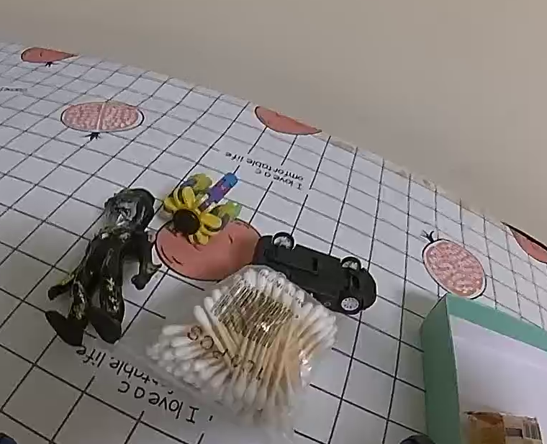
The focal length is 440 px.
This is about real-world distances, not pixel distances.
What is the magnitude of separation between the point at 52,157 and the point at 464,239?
34.8 centimetres

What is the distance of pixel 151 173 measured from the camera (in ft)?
1.026

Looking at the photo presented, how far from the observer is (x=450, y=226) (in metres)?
0.384

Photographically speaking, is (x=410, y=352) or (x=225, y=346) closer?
(x=225, y=346)

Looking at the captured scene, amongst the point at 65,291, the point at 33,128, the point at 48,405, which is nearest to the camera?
the point at 48,405

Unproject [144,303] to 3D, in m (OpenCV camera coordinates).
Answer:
(-0.068, 0.042, 0.224)

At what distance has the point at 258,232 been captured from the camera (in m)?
0.293

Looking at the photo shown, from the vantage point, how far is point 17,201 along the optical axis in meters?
0.256

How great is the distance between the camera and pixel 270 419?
17.1cm

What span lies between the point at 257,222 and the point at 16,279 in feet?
0.522

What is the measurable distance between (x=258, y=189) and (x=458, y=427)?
216mm

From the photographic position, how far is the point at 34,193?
0.266 m

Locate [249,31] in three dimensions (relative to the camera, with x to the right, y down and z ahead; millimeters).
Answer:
(-18, -200, 433)

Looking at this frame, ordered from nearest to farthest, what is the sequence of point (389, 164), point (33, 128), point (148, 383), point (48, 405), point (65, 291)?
point (48, 405) < point (148, 383) < point (65, 291) < point (33, 128) < point (389, 164)

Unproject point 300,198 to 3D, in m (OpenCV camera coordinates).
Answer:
(0.021, -0.018, 0.339)

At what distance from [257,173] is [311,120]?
134 mm

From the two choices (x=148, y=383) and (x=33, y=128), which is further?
(x=33, y=128)

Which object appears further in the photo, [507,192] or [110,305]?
[507,192]

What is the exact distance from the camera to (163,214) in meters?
0.283

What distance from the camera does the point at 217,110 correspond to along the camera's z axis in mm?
416

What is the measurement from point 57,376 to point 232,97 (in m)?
0.338

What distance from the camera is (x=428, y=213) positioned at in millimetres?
385

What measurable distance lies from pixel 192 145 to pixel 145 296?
164 millimetres
